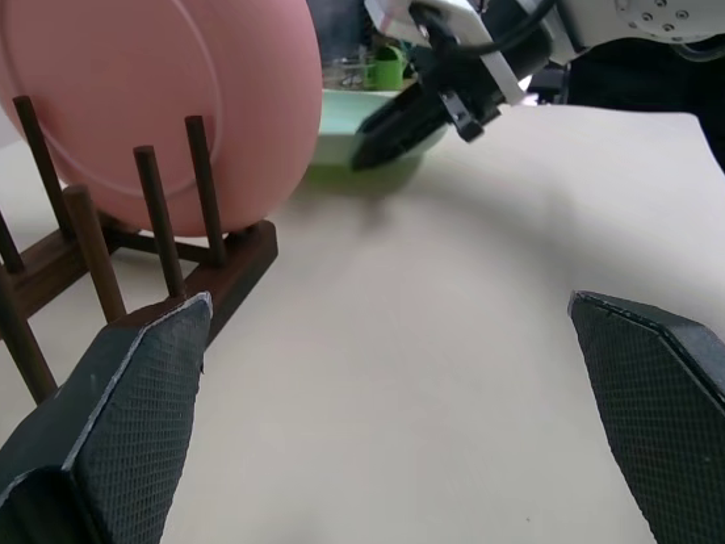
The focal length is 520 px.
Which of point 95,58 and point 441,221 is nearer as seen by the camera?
point 95,58

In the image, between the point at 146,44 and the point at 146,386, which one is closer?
the point at 146,386

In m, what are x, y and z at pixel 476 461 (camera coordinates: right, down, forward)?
(0.041, 0.069, 0.192)

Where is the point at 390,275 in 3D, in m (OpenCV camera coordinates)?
(0.015, 0.002, 0.291)

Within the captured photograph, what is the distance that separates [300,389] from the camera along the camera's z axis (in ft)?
0.720

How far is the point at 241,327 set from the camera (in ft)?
0.829

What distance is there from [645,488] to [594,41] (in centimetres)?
30.7

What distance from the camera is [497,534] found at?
0.555 ft

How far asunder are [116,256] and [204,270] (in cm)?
7.5

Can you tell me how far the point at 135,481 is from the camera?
67 millimetres

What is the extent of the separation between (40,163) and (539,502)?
0.275 m

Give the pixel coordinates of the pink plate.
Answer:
(147, 66)

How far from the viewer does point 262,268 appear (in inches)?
11.29

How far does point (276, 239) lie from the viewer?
0.304 metres

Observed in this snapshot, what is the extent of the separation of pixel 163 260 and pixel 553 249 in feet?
0.726

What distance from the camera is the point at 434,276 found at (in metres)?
0.290

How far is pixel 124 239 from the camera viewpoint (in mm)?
301

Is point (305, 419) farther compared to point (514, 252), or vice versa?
point (514, 252)
